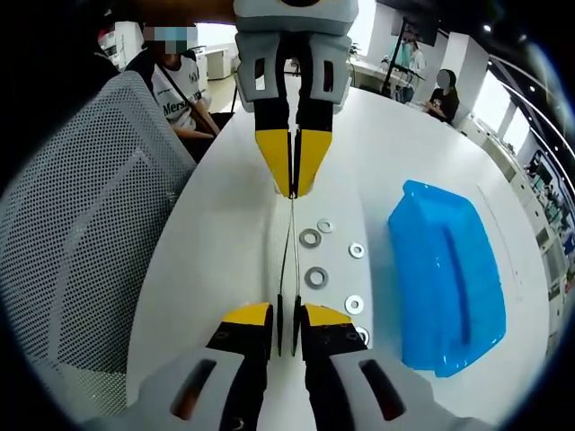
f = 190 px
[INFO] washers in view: Yes
